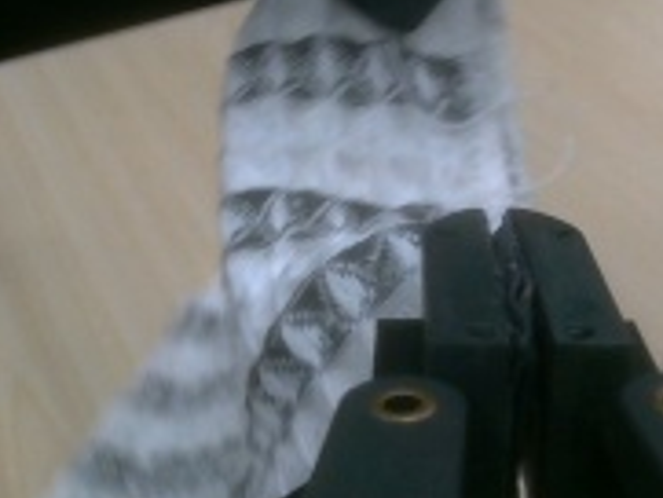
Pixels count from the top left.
how far away is point (x=371, y=272) from the camera in this shot
A: 15 centimeters
B: 27 centimeters
C: 4 centimeters
D: 8 centimeters
-> A: 15 centimeters
how far away is point (x=126, y=459) from the camera in this shot
A: 15 centimeters
B: 30 centimeters
C: 8 centimeters
D: 60 centimeters
-> B: 30 centimeters
how far away is point (x=448, y=309) from the camera in this shot
A: 13 centimeters
B: 8 centimeters
-> B: 8 centimeters
how far away is point (x=86, y=444) from the camera in this shot
A: 11 centimeters
B: 18 centimeters
C: 31 centimeters
-> C: 31 centimeters
how far away is point (x=38, y=430) from the camera in this shot
A: 18 centimeters
B: 10 centimeters
C: 31 centimeters
D: 6 centimeters
-> C: 31 centimeters
how far away is point (x=64, y=104) from the camera in this shot
A: 80 centimeters
B: 46 centimeters
-> B: 46 centimeters
How far away does point (x=327, y=254) sit from the point where this was shot?
A: 31 centimeters
B: 65 centimeters
C: 15 centimeters
-> C: 15 centimeters
